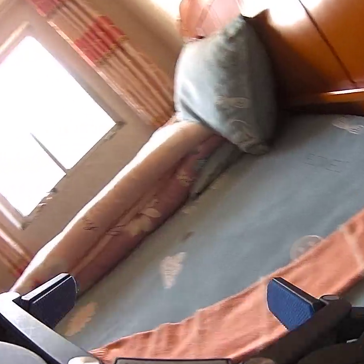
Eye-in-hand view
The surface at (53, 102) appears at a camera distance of 8 ft.
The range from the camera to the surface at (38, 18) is 7 ft.
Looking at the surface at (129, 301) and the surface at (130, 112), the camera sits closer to the surface at (129, 301).
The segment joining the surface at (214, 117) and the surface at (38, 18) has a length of 8 ft.
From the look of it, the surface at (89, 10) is 7 ft from the camera.
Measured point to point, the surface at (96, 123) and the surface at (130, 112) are 1 ft apart.
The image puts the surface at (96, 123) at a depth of 8 ft.
